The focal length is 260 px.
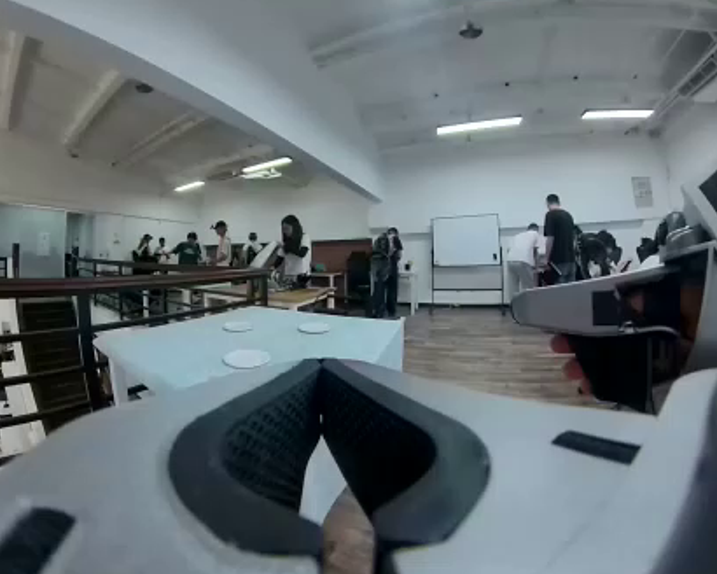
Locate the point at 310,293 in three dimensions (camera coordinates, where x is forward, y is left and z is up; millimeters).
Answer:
(2522, 457, -65)

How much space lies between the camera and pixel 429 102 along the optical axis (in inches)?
132.49

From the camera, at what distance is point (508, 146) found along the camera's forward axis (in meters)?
4.14

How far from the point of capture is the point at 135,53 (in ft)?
2.17

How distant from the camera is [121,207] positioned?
13.743ft

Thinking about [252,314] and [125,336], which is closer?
[125,336]

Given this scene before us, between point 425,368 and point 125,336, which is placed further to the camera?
point 425,368

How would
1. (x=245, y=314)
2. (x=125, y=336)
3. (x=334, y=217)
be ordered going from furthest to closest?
(x=334, y=217), (x=245, y=314), (x=125, y=336)

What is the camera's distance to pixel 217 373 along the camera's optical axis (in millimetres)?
657

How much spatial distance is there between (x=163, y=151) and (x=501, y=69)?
616.8cm

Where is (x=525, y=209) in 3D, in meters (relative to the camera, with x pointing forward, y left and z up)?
(4.229, -2.970, 1.234)

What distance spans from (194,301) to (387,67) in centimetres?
369.2

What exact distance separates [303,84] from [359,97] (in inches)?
54.52

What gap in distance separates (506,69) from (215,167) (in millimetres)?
5646

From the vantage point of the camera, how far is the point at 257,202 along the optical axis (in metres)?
5.75

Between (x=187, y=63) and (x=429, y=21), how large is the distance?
2478mm

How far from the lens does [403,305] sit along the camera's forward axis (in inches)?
201.39

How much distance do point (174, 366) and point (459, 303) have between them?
4.79m

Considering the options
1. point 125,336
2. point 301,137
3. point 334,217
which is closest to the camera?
point 125,336

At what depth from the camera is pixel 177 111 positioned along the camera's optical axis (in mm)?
2989

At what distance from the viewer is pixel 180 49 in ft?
2.89

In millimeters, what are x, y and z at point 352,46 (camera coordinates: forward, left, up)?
(2163, -33, 2605)

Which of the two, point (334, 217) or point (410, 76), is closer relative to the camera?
point (410, 76)
